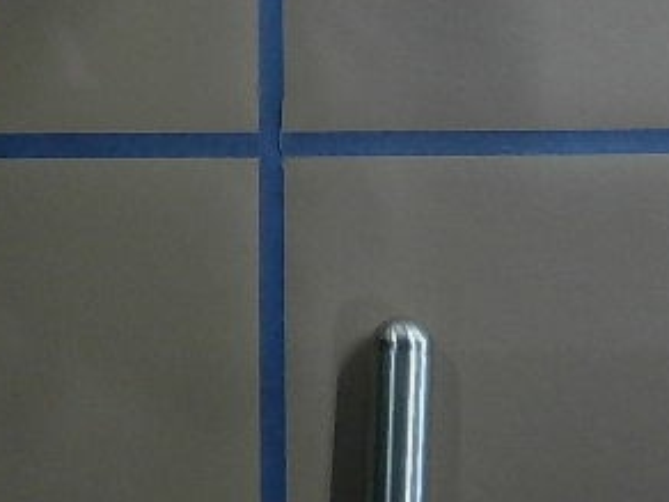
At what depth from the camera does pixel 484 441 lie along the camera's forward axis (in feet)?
1.349

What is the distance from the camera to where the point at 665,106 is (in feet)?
1.368

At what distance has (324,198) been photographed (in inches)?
16.25

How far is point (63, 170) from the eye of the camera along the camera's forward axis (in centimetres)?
41.1

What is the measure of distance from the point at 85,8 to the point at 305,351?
15.9 centimetres

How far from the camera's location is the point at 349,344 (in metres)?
0.411

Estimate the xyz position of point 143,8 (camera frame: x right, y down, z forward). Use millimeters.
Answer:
(-75, -95, 413)

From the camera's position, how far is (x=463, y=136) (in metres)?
0.415

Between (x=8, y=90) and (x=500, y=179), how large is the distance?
19.4 cm

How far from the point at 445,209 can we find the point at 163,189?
0.359 feet

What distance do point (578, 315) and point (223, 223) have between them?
0.466 ft

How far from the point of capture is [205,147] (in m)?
0.413

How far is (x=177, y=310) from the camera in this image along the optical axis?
41.0 cm

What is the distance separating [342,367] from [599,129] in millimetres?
137

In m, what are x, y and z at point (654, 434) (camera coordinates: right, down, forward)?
(0.123, 0.071, 0.413)

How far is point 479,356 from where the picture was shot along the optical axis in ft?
1.353

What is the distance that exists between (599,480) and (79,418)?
0.657 ft

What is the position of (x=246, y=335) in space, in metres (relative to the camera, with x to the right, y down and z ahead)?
(-0.034, 0.032, 0.411)
